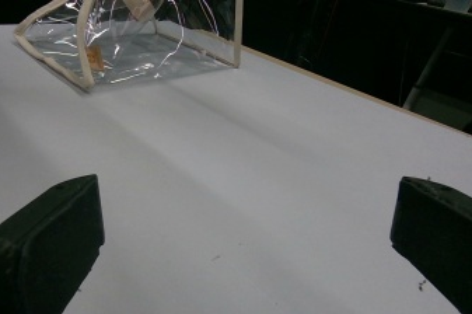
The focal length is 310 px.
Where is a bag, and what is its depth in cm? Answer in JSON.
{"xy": [107, 41], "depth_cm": 40.5}
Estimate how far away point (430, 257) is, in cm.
7.5
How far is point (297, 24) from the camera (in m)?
1.632
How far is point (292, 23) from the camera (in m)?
1.636
